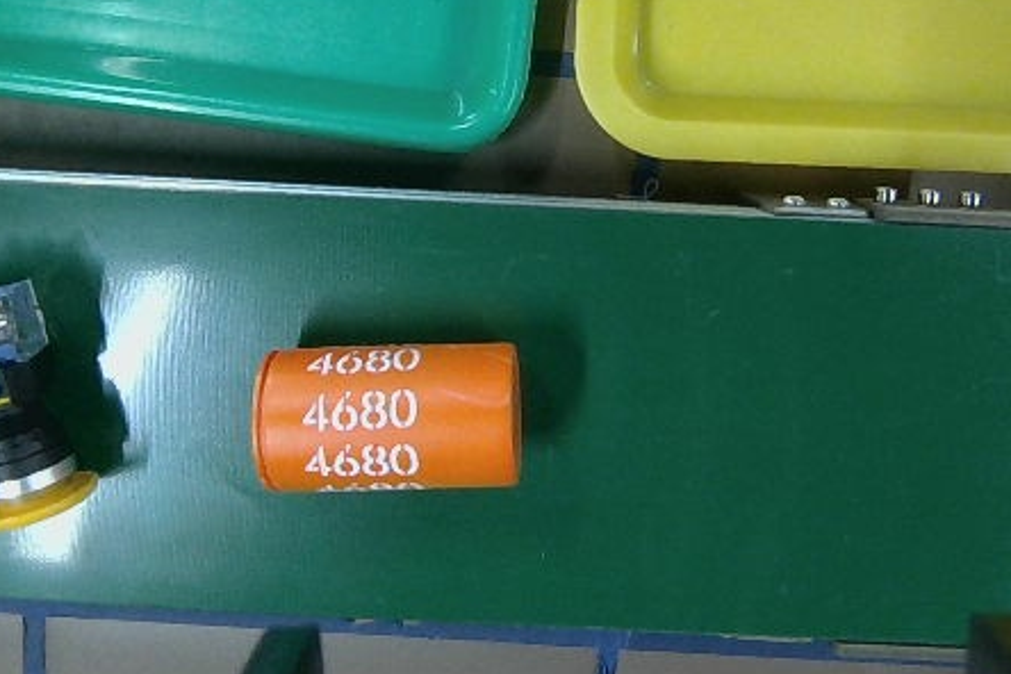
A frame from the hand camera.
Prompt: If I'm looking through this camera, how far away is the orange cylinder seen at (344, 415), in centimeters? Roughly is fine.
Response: Close to 33 cm.

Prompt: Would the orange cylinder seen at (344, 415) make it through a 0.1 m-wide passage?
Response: yes

